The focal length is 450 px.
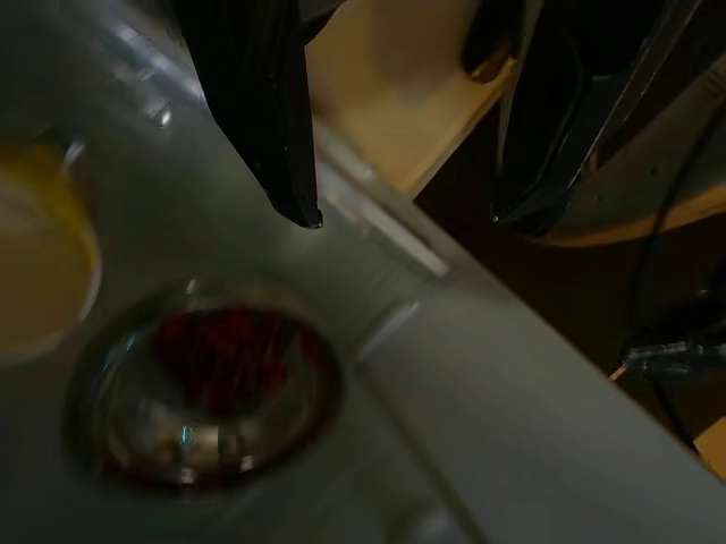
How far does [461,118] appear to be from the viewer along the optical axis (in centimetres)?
84.8

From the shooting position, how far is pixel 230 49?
0.069 meters

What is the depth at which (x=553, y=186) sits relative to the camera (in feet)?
0.284

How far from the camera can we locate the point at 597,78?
2.64 inches

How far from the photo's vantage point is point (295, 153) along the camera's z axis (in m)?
0.084

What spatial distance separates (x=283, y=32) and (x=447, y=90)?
2.732 feet

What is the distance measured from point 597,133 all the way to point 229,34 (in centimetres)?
6.2

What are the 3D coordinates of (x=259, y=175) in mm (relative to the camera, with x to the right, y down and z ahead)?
(-20, -20, 86)

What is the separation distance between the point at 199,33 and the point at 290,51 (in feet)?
0.046

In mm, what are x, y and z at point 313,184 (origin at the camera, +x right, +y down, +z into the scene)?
(-11, -22, 102)

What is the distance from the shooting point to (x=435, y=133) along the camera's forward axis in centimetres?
84.9

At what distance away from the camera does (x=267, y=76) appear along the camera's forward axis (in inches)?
2.75

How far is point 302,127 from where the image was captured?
8.5 cm

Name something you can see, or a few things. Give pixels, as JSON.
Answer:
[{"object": "steel bowl", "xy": [203, 392]}]
